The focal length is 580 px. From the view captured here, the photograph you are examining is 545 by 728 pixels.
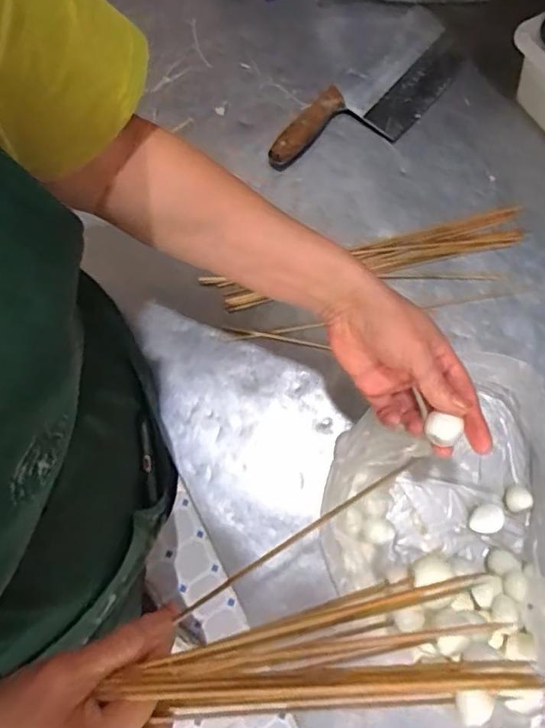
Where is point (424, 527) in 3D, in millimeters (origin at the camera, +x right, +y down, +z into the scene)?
(136, 140, 528)

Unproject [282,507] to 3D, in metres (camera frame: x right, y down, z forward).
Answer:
(0.012, 0.126, 0.558)

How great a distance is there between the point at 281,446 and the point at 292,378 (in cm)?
6.3

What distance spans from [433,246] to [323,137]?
6.97 inches

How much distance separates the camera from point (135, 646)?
0.342 m

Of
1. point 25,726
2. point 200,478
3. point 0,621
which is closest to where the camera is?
point 25,726

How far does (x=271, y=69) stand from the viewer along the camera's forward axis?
24.99 inches

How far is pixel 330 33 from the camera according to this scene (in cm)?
64.0

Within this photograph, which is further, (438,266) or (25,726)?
(438,266)

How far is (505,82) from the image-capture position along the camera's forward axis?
2.246ft

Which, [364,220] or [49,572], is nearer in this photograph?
[49,572]

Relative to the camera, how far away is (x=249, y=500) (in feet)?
1.833

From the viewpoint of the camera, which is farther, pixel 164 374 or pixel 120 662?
pixel 164 374

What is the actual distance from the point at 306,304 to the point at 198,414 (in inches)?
7.44

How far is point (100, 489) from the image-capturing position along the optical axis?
42.8 cm

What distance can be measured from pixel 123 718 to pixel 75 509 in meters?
0.138

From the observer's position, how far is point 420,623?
0.407 metres

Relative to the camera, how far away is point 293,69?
0.632 m

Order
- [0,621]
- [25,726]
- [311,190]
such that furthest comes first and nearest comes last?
[311,190]
[0,621]
[25,726]

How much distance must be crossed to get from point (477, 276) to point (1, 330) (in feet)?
1.546

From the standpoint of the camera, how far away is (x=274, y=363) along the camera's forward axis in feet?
1.891

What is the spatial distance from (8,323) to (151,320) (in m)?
0.321

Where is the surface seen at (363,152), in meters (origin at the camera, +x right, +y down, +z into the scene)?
(0.104, -0.241, 0.618)
